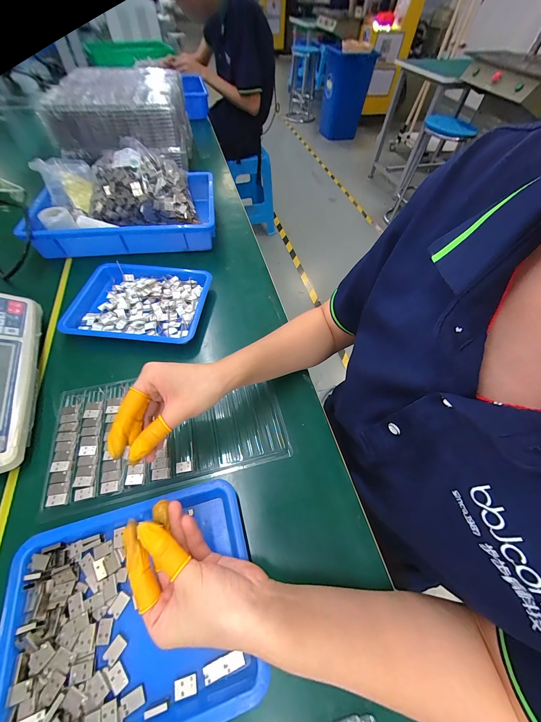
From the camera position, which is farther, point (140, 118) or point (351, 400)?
point (140, 118)

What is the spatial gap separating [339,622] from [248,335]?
1.206 ft

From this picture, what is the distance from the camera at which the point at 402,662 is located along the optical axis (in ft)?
0.643

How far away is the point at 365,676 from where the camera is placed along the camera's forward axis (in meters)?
0.192

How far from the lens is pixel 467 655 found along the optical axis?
0.662 feet

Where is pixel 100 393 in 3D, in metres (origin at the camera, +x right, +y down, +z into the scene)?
(-0.242, 0.046, 0.375)

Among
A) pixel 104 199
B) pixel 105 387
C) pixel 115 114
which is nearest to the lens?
pixel 105 387

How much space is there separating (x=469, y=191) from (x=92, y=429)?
0.458 meters

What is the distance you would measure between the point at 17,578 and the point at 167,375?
0.237 metres

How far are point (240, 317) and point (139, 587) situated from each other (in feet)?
1.230

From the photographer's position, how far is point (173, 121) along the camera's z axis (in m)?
0.646

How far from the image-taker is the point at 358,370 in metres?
0.296

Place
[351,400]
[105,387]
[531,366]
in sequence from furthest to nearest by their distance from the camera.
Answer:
[105,387]
[351,400]
[531,366]

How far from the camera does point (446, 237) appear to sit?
0.180m

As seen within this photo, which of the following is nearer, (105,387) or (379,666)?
(379,666)

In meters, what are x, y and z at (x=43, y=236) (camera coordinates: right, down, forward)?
(-0.425, -0.232, 0.490)

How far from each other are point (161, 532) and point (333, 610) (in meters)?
0.156

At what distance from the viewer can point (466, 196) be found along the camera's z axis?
0.193 m

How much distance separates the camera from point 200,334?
0.445 meters

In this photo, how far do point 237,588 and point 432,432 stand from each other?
18.9 centimetres

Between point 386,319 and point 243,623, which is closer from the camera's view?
point 243,623

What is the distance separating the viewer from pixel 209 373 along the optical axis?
271 millimetres

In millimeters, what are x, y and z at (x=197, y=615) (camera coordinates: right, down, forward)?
(-54, 189, 196)
